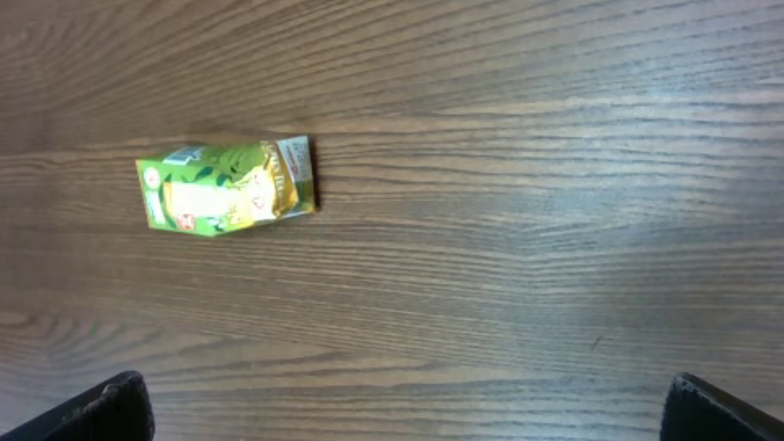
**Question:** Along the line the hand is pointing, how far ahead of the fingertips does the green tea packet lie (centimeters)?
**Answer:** 25.8

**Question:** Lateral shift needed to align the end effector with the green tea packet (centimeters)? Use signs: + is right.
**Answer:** -12.5

